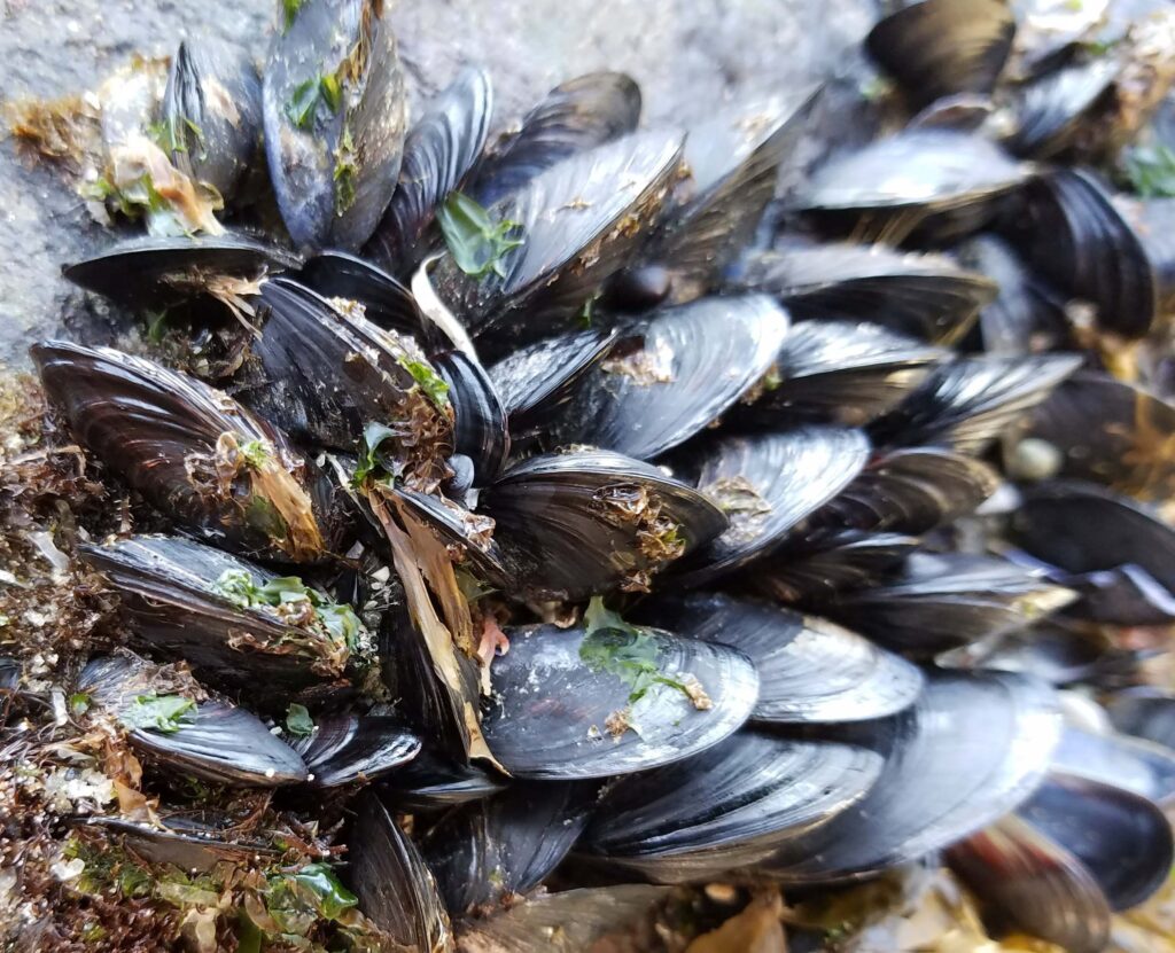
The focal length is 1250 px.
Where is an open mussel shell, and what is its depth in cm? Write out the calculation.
Location: (194, 452)
Endpoints: (32, 349), (340, 544)
Span in the image = √((340 - 32)² + (544 - 349)²) = 365 px
True span ≈ 4.2 cm
Depth = focal length · true span / span in the image = 1250 · 4.2 / 365 = 14.4 cm
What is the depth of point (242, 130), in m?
0.165
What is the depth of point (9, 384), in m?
0.153
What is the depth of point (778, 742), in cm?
17.0
